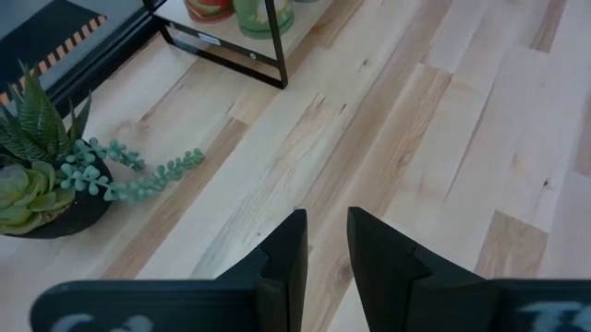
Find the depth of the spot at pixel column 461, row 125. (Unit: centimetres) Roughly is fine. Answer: About 32 cm.
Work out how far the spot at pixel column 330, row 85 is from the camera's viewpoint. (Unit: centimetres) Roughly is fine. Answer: 37 cm from the camera.
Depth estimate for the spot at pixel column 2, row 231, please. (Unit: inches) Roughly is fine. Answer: Depth: 9 in.
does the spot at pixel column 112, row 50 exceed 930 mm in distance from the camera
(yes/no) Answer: No.
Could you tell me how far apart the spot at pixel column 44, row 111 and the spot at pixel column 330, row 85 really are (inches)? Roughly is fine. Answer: Around 11 in, point to point.
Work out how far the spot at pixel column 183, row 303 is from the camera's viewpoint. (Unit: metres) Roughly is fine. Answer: I'd say 0.04 m.
